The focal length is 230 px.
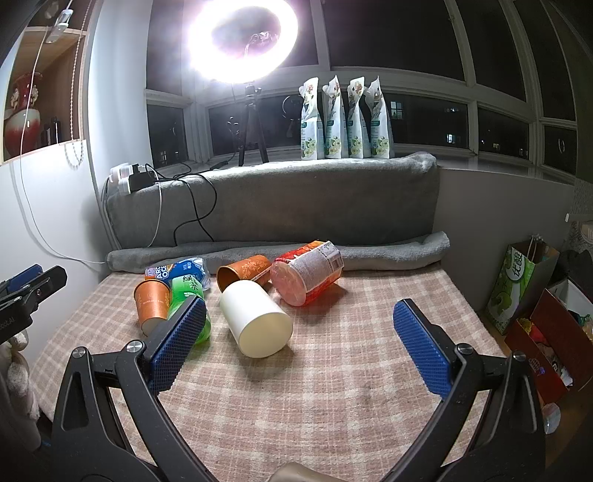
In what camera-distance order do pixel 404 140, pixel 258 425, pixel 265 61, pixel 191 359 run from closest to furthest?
pixel 258 425 < pixel 191 359 < pixel 265 61 < pixel 404 140

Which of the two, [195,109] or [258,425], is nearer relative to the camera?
[258,425]

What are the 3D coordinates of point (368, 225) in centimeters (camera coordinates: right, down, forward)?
(14.5, -1.8, 44.9)

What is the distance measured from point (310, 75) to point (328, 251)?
1.041 meters

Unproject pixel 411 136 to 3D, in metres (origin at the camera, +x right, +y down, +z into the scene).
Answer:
(0.632, -0.544, 1.076)

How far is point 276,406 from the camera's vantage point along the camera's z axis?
196mm

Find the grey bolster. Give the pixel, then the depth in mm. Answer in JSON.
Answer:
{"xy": [389, 252], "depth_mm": 398}

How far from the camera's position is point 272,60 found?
0.414 metres

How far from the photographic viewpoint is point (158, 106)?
0.788m

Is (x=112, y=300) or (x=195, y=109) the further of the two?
(x=195, y=109)

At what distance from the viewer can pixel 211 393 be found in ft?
0.685

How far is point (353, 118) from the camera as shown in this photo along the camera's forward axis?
0.527 m

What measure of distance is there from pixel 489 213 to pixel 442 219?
0.492 feet

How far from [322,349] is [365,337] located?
0.202 ft

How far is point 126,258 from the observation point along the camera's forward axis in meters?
0.469

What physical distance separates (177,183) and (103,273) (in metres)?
0.399

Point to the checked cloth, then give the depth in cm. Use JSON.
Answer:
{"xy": [333, 389], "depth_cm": 21.1}

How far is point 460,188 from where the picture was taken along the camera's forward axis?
0.396 m

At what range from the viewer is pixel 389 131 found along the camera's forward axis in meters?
0.518
